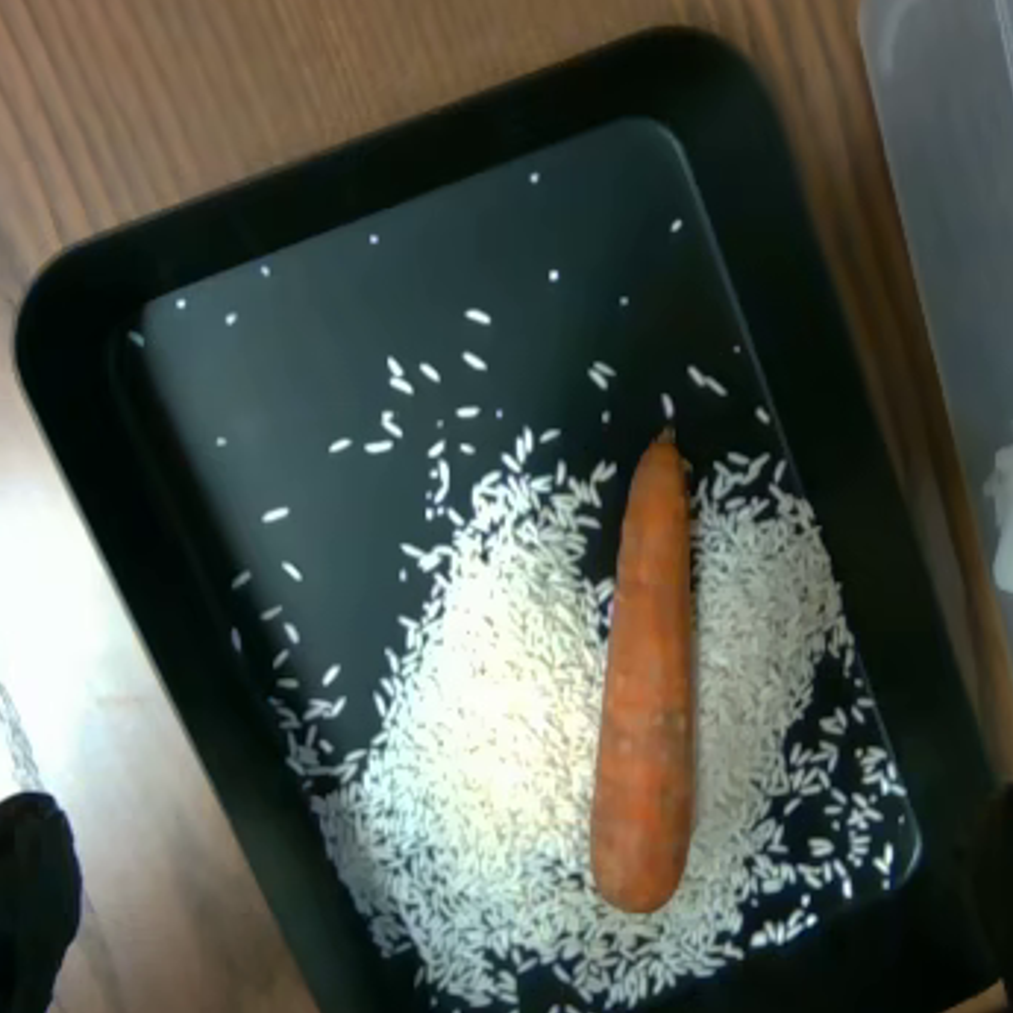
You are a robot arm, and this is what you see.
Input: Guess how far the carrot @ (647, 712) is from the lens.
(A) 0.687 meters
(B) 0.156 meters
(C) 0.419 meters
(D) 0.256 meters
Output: D
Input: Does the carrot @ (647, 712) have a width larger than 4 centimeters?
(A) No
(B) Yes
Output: A
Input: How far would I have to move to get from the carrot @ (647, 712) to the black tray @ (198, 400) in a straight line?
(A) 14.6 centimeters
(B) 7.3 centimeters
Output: A
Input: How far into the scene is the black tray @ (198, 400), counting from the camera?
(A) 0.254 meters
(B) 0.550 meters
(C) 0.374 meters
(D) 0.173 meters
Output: A
